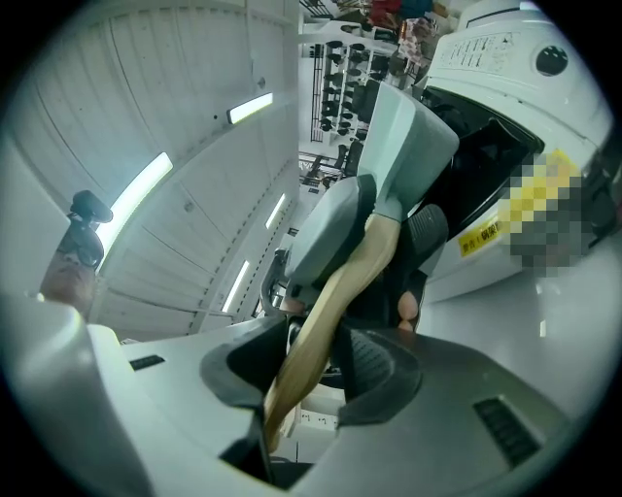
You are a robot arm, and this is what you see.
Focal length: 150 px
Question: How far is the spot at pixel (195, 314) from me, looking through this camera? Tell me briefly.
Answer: The spot at pixel (195, 314) has a depth from the camera of 212.8 cm.

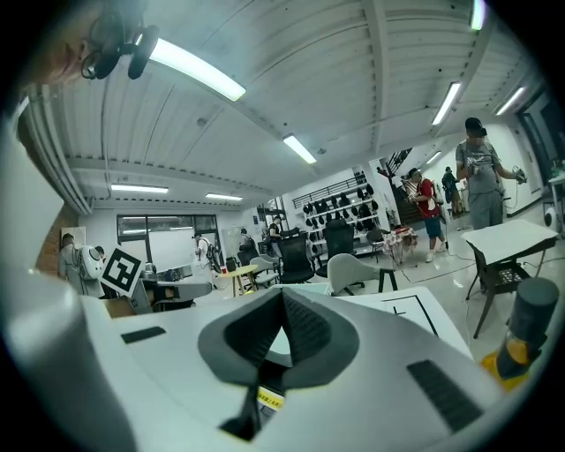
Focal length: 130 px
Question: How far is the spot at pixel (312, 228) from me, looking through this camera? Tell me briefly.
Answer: The spot at pixel (312, 228) has a depth from the camera of 353.6 cm.

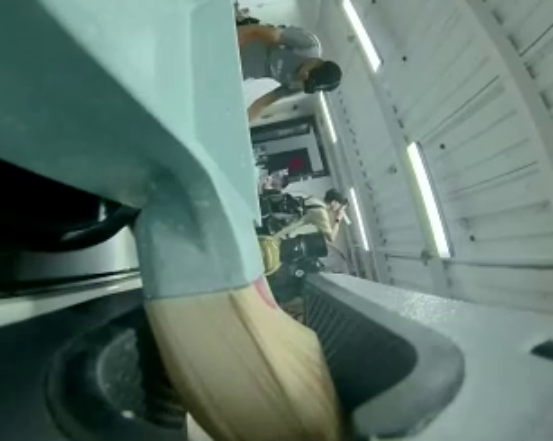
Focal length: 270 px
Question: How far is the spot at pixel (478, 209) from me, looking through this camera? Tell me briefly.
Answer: The spot at pixel (478, 209) has a depth from the camera of 239.5 cm.

